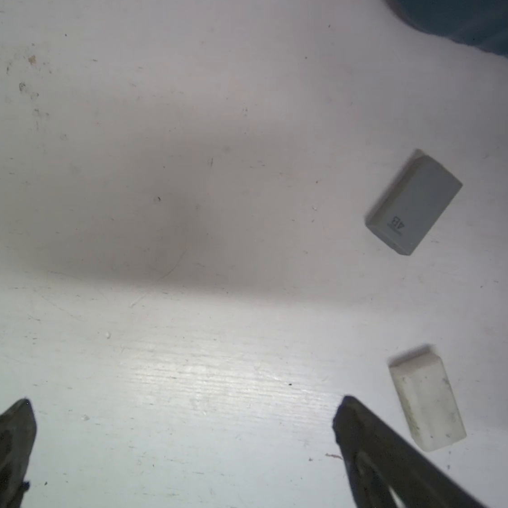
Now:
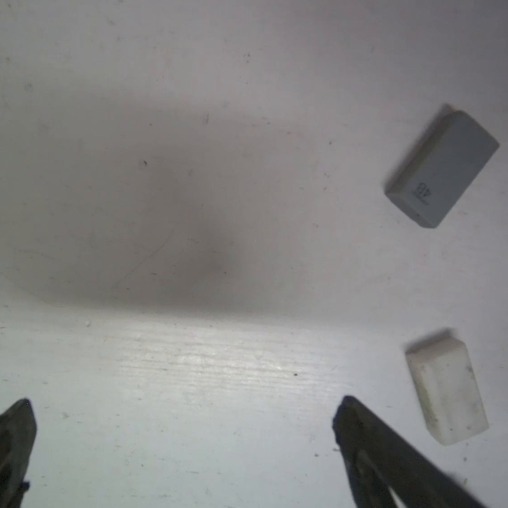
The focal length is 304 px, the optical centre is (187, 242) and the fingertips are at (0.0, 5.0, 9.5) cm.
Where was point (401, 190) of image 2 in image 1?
[378, 223]
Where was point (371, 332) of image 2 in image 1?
[358, 346]
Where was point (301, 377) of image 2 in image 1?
[295, 386]
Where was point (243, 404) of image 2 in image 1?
[243, 410]
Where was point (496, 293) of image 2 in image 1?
[468, 313]
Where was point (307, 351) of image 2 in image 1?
[300, 363]
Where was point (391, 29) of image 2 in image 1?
[368, 88]
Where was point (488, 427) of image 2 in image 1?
[466, 435]
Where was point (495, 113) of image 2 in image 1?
[459, 158]
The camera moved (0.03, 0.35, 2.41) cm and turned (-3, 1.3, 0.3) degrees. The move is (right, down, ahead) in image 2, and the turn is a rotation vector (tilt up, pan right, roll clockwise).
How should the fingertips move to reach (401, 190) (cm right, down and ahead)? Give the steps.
In image 1: (378, 223)
Lens distortion: small
Corrected for the turn = (378, 223) rotated by (3, -1.3, -0.3) degrees = (369, 206)
Parallax in x = 369 - 401 = -32 px
Pixels from centre = 369 - 187 = 182 px
Depth = (focal length * move right - pixels from centre * move ahead) / parallax = (304 * 0.03 - 182 * 2.41) / (-32) = (9.12 - 438.62) / (-32) = -429.5 / (-32) = 13.4 cm
Right of the camera ≈ 9.5 cm
Down from the camera ≈ -2.1 cm
From the fingertips = (right, down, depth) - fingertips = (9.5, -2.1, 13.4) - (0.0, 5.0, 9.5) = (9.5, -7.1, 3.9) cm
Is that point where the fingertips would close? no
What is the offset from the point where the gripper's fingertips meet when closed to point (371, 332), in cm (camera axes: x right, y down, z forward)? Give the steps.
In image 1: (358, 346)
Lens distortion: small
Corrected for the turn = (358, 346) rotated by (3, -1.3, -0.3) degrees = (347, 327)
Parallax in x = 347 - 371 = -24 px
Pixels from centre = 347 - 187 = 160 px
Depth = (focal length * move right - pixels from centre * move ahead) / parallax = (304 * 0.03 - 160 * 2.41) / (-24) = (9.12 - 385.6) / (-24) = -376.48 / (-24) = 15.7 cm
Right of the camera ≈ 9.5 cm
Down from the camera ≈ 4.4 cm
From the fingertips = (right, down, depth) - fingertips = (9.5, 4.4, 15.7) - (0.0, 5.0, 9.5) = (9.5, -0.6, 6.2) cm
Is that point where the fingertips would close? no
